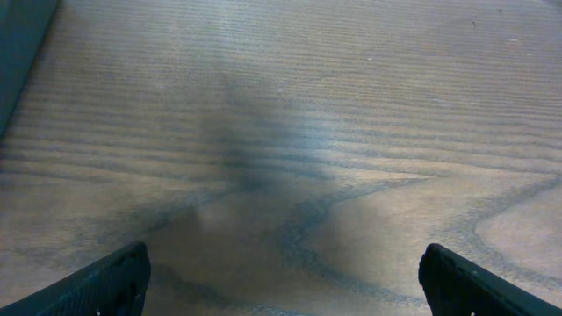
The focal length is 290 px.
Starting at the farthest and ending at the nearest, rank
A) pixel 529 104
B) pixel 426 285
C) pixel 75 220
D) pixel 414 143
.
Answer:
pixel 529 104
pixel 414 143
pixel 75 220
pixel 426 285

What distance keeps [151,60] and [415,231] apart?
19.9cm

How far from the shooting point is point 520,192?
0.191m

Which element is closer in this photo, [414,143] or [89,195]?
[89,195]

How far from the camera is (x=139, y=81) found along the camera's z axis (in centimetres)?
17.9

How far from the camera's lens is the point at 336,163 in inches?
7.05

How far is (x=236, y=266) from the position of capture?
0.490ft

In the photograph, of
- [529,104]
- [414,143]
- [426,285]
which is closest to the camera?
[426,285]

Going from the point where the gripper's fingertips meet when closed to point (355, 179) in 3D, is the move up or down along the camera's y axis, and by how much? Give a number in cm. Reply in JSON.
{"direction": "up", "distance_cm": 2.1}

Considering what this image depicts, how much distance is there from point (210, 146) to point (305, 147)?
0.191ft

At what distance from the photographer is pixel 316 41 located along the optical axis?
212mm

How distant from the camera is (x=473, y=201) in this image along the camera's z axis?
18.3cm

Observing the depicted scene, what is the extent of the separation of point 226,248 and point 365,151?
0.342 ft

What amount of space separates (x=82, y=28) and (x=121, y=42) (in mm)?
27

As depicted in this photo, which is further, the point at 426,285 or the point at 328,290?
the point at 328,290

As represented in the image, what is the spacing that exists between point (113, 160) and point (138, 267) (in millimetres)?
86

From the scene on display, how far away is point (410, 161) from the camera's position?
0.187m

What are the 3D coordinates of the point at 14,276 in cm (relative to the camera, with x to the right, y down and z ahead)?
(-12.6, 5.6, 13.3)

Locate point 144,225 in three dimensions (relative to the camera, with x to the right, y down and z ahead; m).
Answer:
(-0.073, 0.035, 0.150)

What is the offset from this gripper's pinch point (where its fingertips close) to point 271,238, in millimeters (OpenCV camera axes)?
(-5, 10, 62)

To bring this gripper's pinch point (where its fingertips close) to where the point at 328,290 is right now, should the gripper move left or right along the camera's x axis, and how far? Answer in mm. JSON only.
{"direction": "right", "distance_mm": 26}

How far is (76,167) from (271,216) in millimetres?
111

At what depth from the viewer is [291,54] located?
204 mm

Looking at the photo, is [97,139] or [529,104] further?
[529,104]

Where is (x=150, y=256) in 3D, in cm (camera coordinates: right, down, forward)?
(-6.8, 5.0, 14.5)

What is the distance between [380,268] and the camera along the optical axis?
16.0 cm

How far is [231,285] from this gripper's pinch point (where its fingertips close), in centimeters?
6.5
